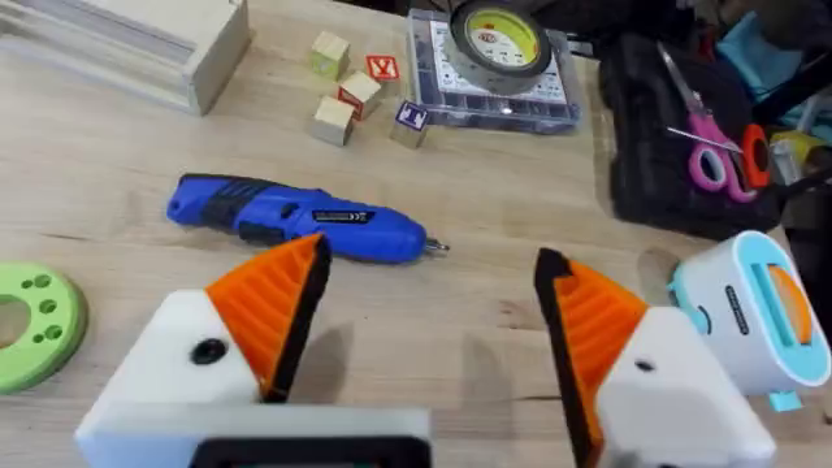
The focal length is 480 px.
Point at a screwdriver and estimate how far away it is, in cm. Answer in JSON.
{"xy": [297, 221], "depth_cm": 37.5}
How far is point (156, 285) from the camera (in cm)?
36.5
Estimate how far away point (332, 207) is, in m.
0.383
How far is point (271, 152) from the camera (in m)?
0.438
